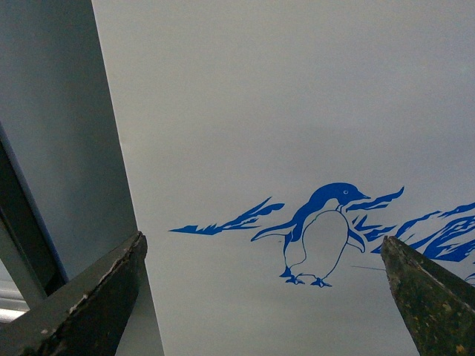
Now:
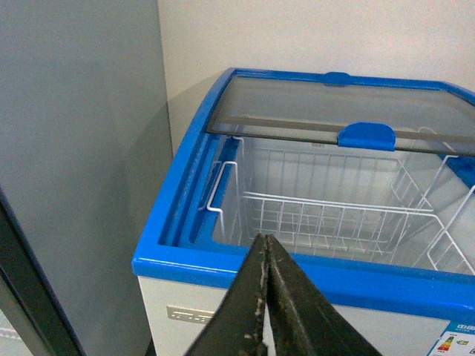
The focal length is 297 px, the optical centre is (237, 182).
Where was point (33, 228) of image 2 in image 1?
[43, 200]
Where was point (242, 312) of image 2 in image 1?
on the gripper
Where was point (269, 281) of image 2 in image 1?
on the gripper
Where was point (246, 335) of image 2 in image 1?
on the gripper
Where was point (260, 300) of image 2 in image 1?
on the gripper
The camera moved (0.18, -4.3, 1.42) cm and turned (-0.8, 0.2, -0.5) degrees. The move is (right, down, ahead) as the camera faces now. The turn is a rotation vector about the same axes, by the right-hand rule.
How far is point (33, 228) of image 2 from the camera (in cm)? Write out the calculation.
Same point in image 1: (43, 200)
Lens distortion: small
With the camera's turn undone = (43, 200) rotated by (0.8, -0.2, 0.5) degrees = (42, 194)
Shift in y = 194 - 228 = -34 px
Pixels from centre = 194 - 182 = 12 px
Depth = (focal length * move down - pixels from centre * move ahead) / shift = (297 * (-4.3) - 12 * 1.42) / (-34) = (-1277.1 - 17.04) / (-34) = -1294.14 / (-34) = 38.1 cm
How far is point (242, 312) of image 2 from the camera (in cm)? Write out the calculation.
Same point in image 1: it moves with the camera, so can't triangulate
Depth: about 6.5 cm
